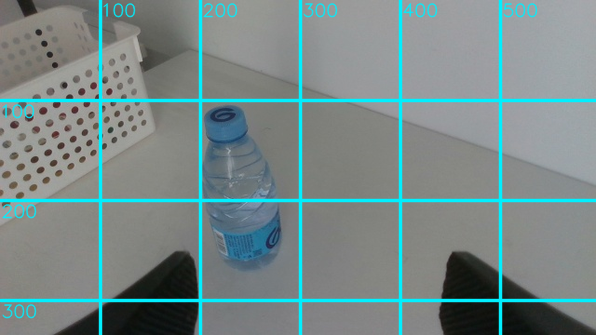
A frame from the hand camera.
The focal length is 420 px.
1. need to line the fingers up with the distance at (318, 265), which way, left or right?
right
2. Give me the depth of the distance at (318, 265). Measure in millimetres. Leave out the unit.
403
